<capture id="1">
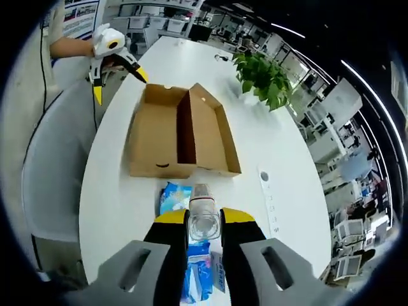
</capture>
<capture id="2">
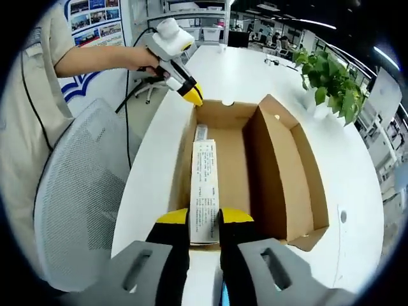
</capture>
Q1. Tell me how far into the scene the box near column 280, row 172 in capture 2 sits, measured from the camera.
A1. 18.8 centimeters

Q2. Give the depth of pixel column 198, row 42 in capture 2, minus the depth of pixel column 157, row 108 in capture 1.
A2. 111.9 centimeters

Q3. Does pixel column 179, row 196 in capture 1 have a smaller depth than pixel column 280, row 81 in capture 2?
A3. yes

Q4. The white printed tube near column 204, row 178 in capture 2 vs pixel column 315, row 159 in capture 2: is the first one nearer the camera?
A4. yes

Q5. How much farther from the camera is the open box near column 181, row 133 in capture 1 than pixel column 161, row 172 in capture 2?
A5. 13.8 centimeters

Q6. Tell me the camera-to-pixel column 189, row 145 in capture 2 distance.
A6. 25.4 centimeters

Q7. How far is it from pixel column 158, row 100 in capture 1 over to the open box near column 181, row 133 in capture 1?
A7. 16.0 centimeters

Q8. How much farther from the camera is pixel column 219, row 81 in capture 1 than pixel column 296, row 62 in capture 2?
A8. 36.5 centimeters

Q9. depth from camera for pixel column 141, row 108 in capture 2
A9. 164.5 centimeters

